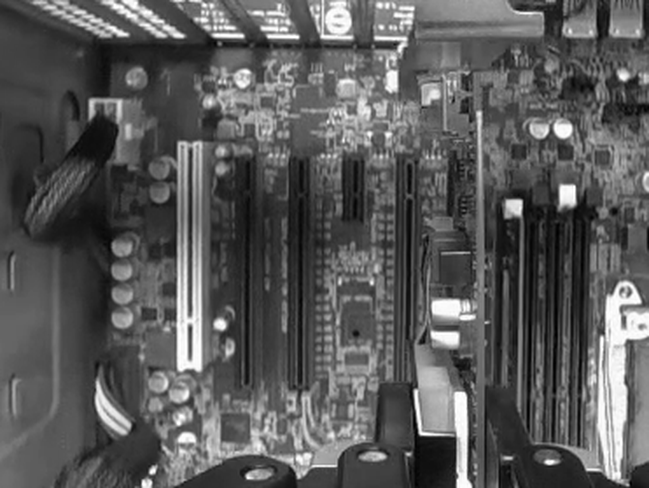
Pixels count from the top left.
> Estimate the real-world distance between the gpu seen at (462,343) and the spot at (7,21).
Just about 16.5cm.
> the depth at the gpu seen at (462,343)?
Depth: 14.8cm.
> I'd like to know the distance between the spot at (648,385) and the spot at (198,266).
roughly 18.2cm
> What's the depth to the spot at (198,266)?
Depth: 26.4cm.
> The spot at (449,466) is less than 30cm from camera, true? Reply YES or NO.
YES
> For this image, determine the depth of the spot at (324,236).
The spot at (324,236) sits about 27.2cm away.
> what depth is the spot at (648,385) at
26.7cm.
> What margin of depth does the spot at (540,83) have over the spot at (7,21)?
About 4.9cm further away.
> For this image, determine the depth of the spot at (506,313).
Depth: 26.8cm.
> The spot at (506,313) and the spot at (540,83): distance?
~9.2cm
